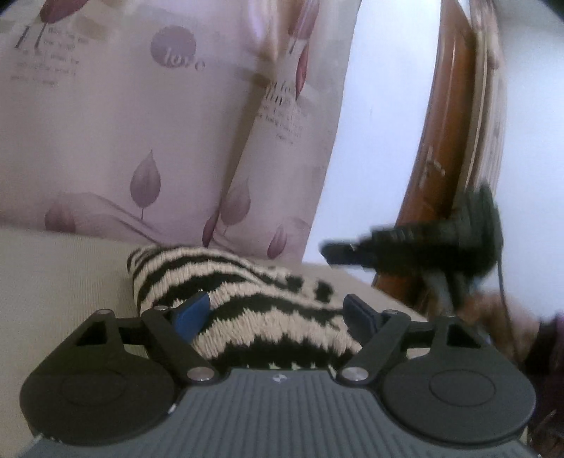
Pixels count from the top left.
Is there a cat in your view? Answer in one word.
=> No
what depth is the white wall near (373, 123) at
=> 0.650 meters
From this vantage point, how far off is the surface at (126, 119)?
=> 0.338 meters
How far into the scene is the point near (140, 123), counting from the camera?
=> 0.357 meters
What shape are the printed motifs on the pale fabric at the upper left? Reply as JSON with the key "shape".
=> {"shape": "leaf"}
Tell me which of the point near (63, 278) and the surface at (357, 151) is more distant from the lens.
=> The surface at (357, 151)
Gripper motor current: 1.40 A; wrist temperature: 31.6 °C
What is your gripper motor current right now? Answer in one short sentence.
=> My gripper motor current is 1.40 A.
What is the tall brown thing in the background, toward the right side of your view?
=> It looks like a wooden door.
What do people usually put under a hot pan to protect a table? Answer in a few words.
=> A trivet or heatproof mat
